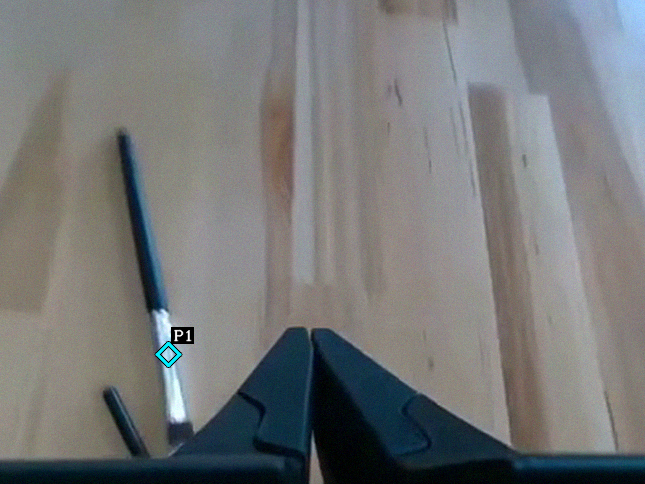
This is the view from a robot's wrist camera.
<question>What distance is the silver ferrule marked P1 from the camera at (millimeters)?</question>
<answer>Its depth is about 192 mm.</answer>
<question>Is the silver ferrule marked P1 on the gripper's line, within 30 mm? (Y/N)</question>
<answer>N</answer>
